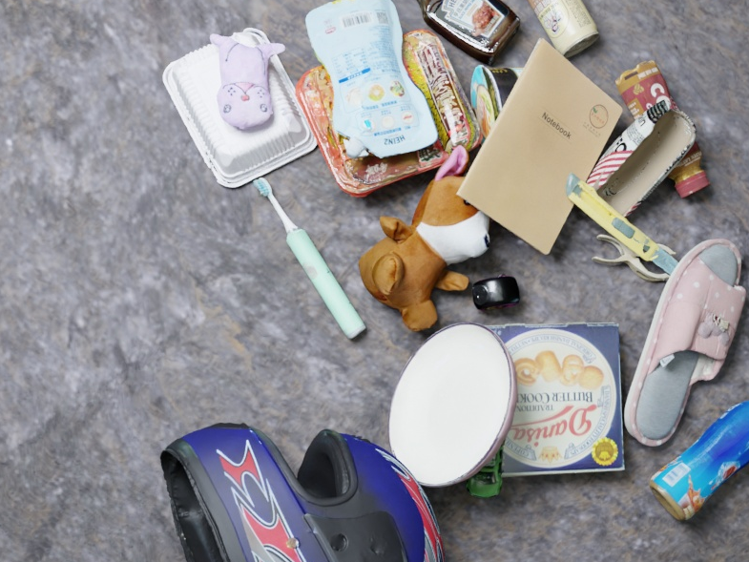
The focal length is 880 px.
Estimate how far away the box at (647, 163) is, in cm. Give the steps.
Opposite edges: (684, 113), (602, 198)
True size across the line of sight ~ 14.6 cm
Size in the image = sqrt((684 - 602)**2 + (198 - 113)**2) = 118 px
Distance from the camera = focal length * true size / size in the image = 880 * 14.6 / 118 = 108.9 cm
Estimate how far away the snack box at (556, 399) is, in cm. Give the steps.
Opposite edges: (556, 324), (556, 473)
True size across the line of sight ~ 18.2 cm
Size in the image = 473 - 324 = 149 px
Distance from the camera = focal length * true size / size in the image = 880 * 18.2 / 149 = 107.5 cm
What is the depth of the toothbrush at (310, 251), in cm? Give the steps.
Opposite edges: (258, 178), (359, 336)
True size across the line of sight ~ 22.6 cm
Size in the image = sqrt((359 - 258)**2 + (336 - 178)**2) = 188 px
Distance from the camera = focal length * true size / size in the image = 880 * 22.6 / 188 = 105.8 cm
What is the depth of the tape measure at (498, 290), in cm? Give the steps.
Opposite edges: (471, 298), (519, 287)
True size across the line of sight ~ 5.9 cm
Size in the image = sqrt((519 - 471)**2 + (298 - 287)**2) = 49 px
Distance from the camera = focal length * true size / size in the image = 880 * 5.9 / 49 = 106.0 cm
